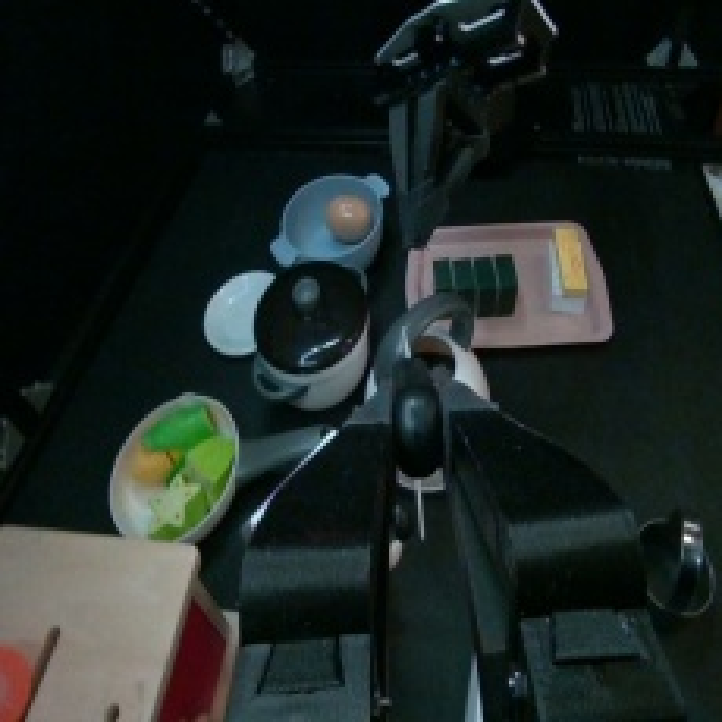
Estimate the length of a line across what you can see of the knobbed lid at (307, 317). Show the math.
Real size ≈ 9.3 cm
Edges: (258, 317), (365, 317)
Apparent size = 365 − 258 = 107 px
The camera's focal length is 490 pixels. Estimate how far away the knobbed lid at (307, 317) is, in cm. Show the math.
Distance from the camera = focal length × real size / apparent size = 490 × 9.3 / 107 = 42.6 cm
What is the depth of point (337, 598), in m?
0.070
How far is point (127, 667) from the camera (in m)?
0.261
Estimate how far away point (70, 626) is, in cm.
27.2
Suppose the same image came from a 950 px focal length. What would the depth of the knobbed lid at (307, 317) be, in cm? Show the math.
Distance from the camera = focal length × real size / apparent size = 950 × 9.3 / 107 = 82.6 cm
